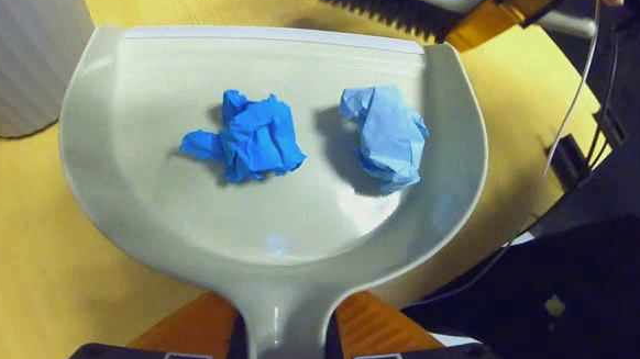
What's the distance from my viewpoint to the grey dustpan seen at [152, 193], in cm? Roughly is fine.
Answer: 15 cm
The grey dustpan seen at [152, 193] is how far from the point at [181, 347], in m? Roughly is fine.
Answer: 0.09 m
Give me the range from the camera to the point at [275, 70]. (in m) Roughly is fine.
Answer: 0.17 m
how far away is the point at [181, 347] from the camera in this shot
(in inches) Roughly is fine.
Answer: 4 in
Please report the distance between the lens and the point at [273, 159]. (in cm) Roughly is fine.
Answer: 15 cm
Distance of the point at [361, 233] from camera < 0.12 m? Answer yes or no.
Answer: no
